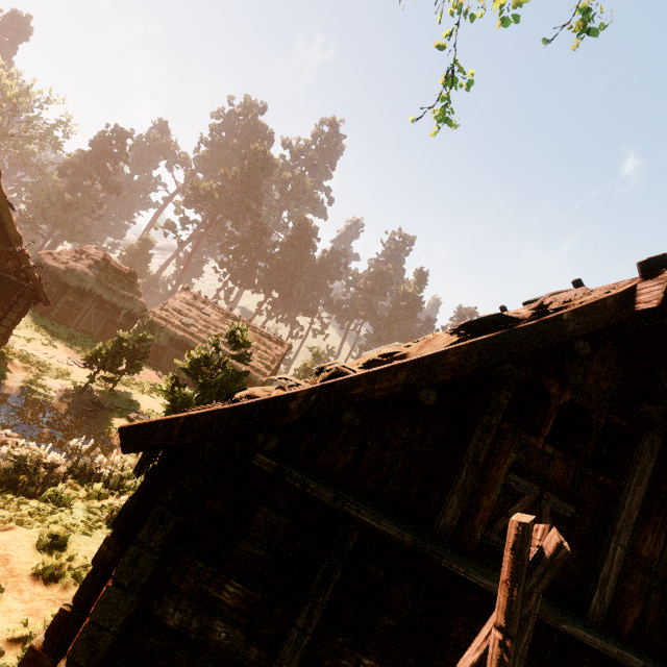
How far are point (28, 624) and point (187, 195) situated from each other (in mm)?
63483

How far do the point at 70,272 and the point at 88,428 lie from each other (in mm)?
16177

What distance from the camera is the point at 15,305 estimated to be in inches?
531

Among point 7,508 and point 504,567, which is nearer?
point 504,567

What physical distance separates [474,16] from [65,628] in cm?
931

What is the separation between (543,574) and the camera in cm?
114

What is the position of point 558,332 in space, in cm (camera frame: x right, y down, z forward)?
(266, -1, 396)

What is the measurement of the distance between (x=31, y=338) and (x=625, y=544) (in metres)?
27.4

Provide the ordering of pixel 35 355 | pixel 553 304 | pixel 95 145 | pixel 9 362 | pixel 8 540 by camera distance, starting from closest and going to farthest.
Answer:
pixel 553 304
pixel 8 540
pixel 9 362
pixel 35 355
pixel 95 145

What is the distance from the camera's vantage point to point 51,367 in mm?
17766

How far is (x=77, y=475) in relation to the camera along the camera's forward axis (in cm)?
1005

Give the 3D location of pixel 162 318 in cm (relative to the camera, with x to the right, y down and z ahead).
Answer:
(-1566, -138, 3047)

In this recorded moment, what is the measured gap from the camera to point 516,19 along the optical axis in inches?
227

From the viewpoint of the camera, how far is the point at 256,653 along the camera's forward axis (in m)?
3.34

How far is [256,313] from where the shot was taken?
60844 millimetres

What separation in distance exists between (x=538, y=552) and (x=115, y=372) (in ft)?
67.4

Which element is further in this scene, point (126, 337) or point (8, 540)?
point (126, 337)

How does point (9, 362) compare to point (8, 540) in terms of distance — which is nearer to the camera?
point (8, 540)

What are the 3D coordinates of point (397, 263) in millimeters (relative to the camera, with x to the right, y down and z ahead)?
(14798, -16242, 77000)

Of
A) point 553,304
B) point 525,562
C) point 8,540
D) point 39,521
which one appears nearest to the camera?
point 525,562

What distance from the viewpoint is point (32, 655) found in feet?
10.4

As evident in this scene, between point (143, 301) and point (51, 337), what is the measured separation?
8606mm

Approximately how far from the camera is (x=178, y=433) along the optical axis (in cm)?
338
